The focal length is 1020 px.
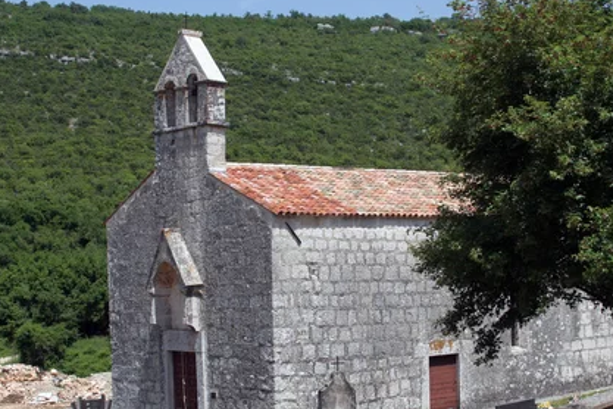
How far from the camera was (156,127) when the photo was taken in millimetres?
19894

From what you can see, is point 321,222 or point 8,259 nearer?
point 321,222

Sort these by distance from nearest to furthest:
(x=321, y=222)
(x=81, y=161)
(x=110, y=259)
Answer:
(x=321, y=222), (x=110, y=259), (x=81, y=161)

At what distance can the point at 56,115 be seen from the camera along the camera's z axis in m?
61.6

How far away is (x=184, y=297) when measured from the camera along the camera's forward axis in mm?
18854

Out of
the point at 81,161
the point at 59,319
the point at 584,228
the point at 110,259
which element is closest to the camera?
the point at 584,228

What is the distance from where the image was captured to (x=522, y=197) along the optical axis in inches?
513

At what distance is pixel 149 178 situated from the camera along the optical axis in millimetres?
20132

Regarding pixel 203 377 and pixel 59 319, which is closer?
pixel 203 377

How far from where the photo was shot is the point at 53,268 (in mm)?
43688

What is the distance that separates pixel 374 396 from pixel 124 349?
563 centimetres

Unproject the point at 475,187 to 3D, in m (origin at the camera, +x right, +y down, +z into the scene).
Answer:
(2.41, -0.24, 14.46)

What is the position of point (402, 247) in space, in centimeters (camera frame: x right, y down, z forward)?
(178, 81, 1895)

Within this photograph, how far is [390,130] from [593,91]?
4609 cm

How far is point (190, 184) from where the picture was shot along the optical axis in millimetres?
19043

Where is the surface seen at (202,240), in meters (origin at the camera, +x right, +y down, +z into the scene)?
(-1.92, 0.67, 18.80)

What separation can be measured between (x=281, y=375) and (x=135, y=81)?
171 feet

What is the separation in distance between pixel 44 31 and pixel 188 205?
6154 cm

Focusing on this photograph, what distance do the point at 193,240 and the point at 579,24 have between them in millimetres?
8495

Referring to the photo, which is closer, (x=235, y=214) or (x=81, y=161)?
(x=235, y=214)

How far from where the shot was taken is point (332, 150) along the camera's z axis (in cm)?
5272

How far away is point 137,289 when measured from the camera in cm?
2060

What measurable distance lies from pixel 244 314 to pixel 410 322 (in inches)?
131
